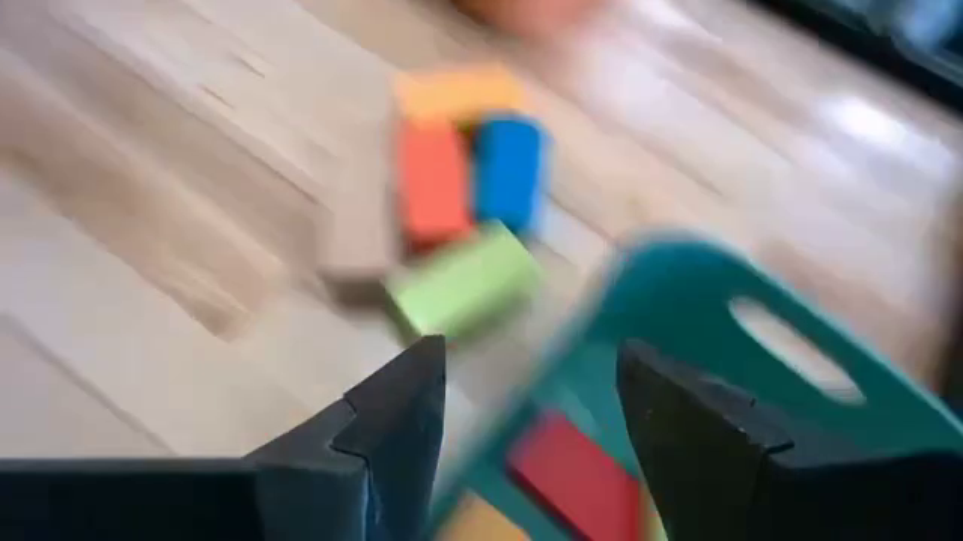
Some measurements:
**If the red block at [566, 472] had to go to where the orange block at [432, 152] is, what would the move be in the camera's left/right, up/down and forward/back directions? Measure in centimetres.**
left by 5.8 centimetres, up by 13.7 centimetres, forward by 3.7 centimetres

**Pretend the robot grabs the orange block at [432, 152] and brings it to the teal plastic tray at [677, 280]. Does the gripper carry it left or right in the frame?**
right

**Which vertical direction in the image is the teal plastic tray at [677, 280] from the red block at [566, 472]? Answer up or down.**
up

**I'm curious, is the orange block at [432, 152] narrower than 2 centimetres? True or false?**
false

